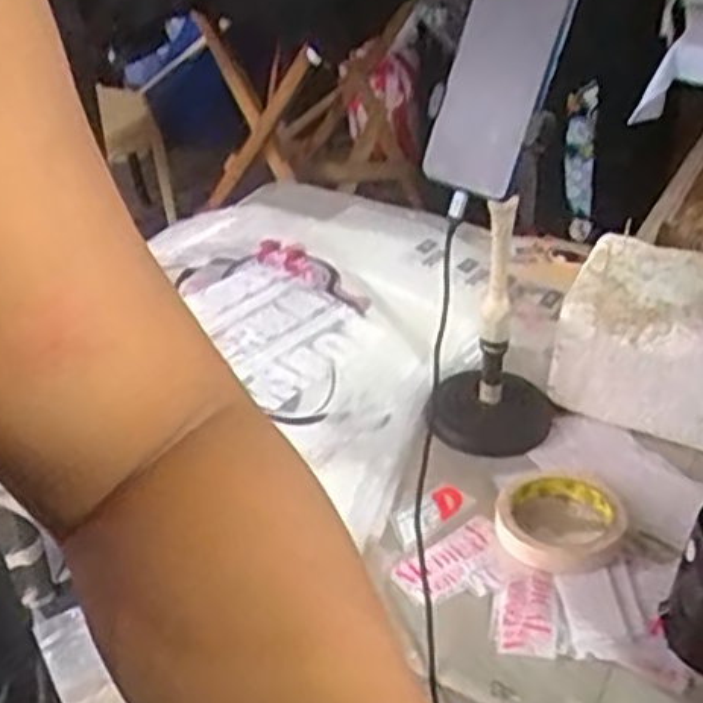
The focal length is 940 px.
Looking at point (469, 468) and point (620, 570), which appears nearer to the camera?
point (620, 570)

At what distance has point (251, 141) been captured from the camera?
2.57m

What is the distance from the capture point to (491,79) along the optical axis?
643mm

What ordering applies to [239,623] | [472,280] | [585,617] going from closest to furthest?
[239,623] → [585,617] → [472,280]

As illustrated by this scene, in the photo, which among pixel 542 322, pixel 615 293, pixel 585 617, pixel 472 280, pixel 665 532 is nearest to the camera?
pixel 585 617

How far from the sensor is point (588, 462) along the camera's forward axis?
80.5cm

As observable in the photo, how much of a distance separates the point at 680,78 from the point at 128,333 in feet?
4.84

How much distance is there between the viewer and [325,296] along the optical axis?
0.97m

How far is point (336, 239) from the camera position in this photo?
111.9 centimetres

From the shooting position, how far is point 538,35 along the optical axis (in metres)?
0.62

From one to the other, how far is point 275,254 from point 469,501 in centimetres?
41.4

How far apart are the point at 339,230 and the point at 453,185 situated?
47.6 centimetres

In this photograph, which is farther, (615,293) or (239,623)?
(615,293)

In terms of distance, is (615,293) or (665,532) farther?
(615,293)

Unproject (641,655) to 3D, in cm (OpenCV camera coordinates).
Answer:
(19.4, 20.3, 62.1)

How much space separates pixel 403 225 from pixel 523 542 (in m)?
0.53

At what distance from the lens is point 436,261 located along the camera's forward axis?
1060 mm

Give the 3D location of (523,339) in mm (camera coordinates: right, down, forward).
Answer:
(174, -12, 944)

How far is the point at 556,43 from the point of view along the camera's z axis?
61.5cm

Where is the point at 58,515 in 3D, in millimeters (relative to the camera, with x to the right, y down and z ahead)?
(-103, 58, 329)

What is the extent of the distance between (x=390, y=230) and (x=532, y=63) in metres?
0.51

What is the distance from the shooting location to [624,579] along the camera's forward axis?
674mm

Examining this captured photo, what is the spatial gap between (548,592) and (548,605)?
11 millimetres
